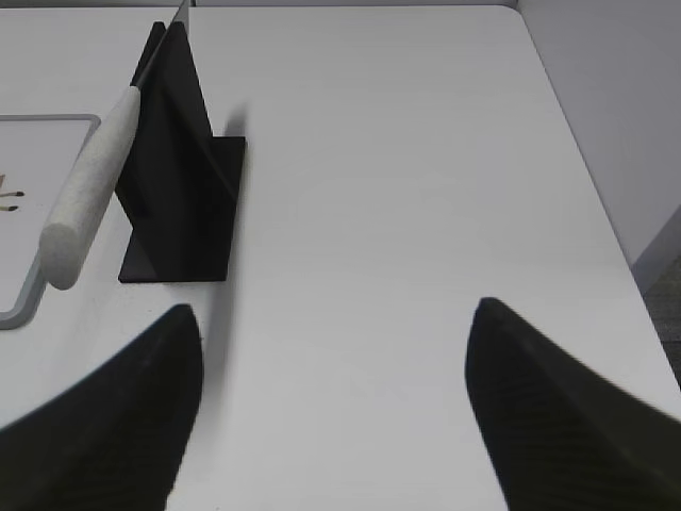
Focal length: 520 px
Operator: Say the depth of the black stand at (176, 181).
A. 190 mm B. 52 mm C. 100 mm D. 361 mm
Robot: D
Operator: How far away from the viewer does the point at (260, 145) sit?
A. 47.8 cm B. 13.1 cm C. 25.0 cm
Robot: A
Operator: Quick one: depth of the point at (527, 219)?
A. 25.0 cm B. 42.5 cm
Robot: B
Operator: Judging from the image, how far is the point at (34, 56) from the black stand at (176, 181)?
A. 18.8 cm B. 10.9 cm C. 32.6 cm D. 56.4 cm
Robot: C
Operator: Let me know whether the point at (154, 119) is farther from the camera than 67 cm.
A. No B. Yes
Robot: A
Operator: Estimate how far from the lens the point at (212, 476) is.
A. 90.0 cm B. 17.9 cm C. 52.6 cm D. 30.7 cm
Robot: D
